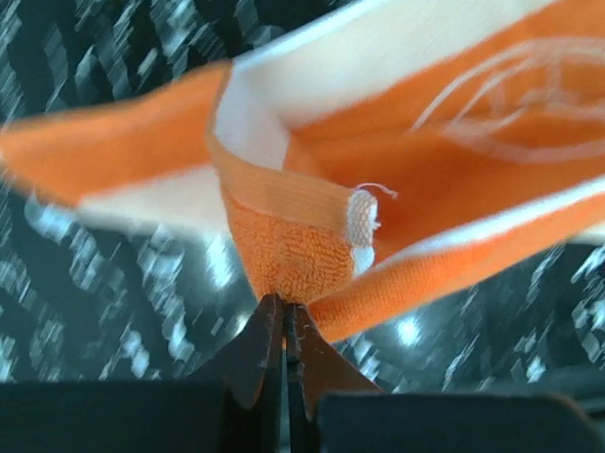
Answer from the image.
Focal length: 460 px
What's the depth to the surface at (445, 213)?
0.278 m.

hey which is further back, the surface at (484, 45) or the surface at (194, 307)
The surface at (194, 307).

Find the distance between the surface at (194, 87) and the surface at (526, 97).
0.196 m.

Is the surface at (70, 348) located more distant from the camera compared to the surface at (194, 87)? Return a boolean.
True

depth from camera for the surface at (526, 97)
0.279 m.

